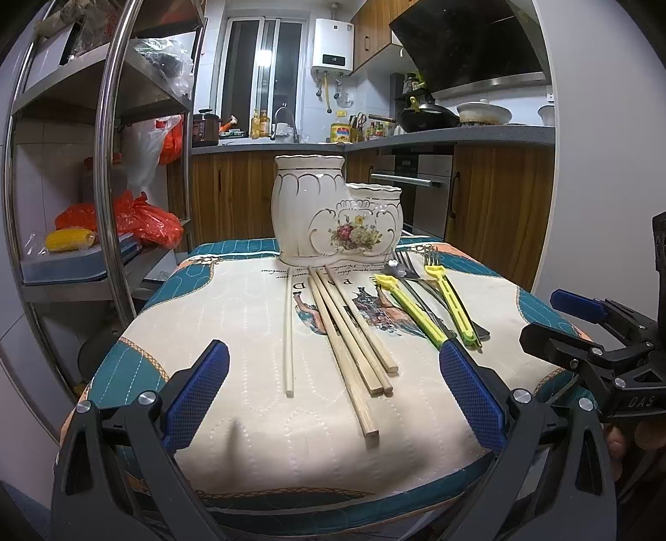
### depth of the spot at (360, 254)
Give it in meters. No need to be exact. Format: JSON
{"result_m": 0.34}

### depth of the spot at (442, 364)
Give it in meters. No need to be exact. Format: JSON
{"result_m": 0.11}

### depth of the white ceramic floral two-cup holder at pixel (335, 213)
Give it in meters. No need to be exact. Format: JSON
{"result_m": 0.30}

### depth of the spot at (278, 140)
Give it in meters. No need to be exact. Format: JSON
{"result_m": 1.93}

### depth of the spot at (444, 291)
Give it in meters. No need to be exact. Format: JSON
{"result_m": 0.24}

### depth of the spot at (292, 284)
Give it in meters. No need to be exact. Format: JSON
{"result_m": 0.27}

